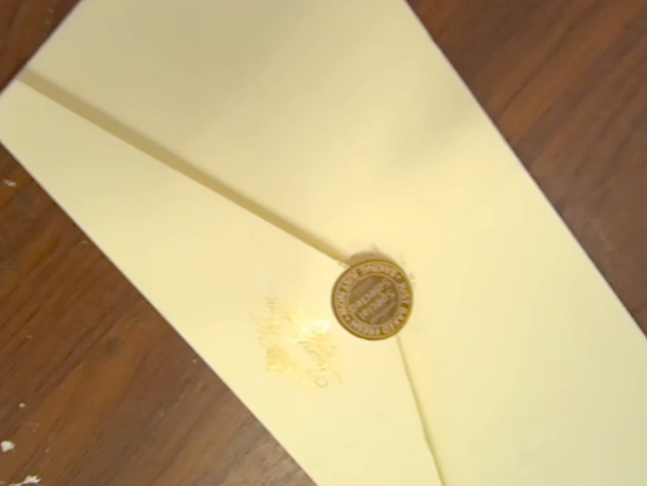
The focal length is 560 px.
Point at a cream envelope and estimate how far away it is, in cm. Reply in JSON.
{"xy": [319, 140], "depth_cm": 16.5}
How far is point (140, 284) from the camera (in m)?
0.179
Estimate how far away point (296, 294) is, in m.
0.175
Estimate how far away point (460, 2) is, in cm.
15.3
